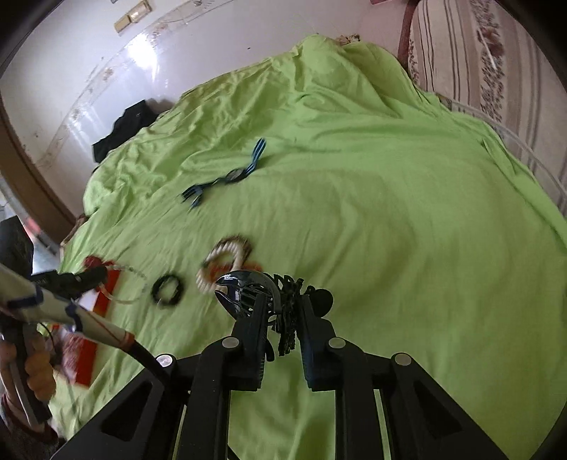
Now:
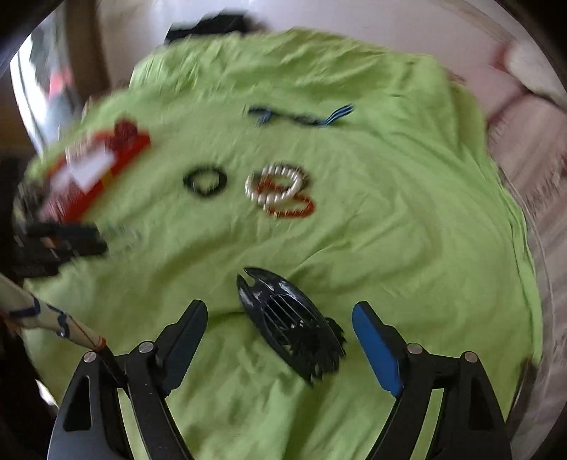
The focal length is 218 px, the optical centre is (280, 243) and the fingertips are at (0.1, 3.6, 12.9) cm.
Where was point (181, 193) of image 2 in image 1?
[154, 311]
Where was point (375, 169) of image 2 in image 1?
[311, 189]
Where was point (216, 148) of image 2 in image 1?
[167, 252]
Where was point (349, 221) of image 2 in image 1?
[298, 268]
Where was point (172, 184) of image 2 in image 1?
[145, 305]
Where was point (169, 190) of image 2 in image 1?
[145, 311]
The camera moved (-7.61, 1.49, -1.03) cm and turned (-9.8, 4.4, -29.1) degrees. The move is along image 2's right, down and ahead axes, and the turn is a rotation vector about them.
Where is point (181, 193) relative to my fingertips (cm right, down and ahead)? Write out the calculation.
Same point in image 1: (154, 311)
Lens distortion: too large to triangulate
Estimated depth ≈ 24.7 cm
Right of the camera ≈ -12.3 cm
Down from the camera ≈ -6.3 cm
Offset = (right, down, depth) − fingertips = (-12.3, -6.3, 24.7) − (0.1, 3.6, 12.9) = (-12.4, -9.9, 11.8) cm
Between the fingers? no
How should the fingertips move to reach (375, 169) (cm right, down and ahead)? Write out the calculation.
Same point in image 1: (311, 189)
Lens distortion: too large to triangulate
Estimated depth ≈ 28.1 cm
Right of the camera ≈ 13.9 cm
Down from the camera ≈ -10.8 cm
Offset = (right, down, depth) − fingertips = (13.9, -10.8, 28.1) − (0.1, 3.6, 12.9) = (13.8, -14.4, 15.2) cm
Between the fingers? no
